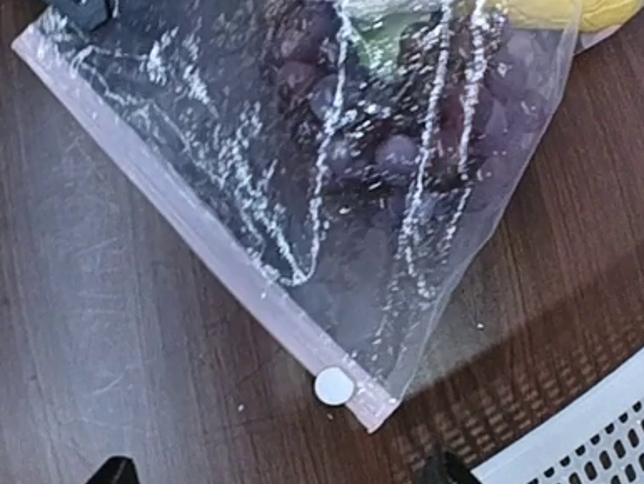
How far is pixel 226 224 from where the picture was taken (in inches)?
10.44

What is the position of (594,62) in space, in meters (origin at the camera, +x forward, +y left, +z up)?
(0.292, -0.161, 0.099)

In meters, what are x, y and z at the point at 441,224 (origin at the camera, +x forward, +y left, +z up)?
(0.254, -0.054, 0.007)

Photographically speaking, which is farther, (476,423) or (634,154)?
(634,154)

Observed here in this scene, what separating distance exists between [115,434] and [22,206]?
0.13 m

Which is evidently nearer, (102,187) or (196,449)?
(196,449)

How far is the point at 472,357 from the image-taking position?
0.26m

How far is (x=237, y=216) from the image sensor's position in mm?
265

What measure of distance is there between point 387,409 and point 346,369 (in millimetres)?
27

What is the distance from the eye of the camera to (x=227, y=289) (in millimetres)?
266

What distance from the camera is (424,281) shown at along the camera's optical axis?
0.26 m

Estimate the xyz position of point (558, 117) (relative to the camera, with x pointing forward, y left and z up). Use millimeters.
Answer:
(285, -129, 64)

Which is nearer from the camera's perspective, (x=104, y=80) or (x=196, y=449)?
(x=196, y=449)

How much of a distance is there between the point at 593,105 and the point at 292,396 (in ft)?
0.73

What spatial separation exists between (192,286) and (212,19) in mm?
137

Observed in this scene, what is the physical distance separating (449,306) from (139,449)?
16.4 cm

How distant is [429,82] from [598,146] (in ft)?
0.39

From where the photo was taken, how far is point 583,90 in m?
0.29

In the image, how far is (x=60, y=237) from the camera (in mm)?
268

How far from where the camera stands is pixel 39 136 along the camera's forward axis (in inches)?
10.91

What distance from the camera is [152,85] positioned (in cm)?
27.4
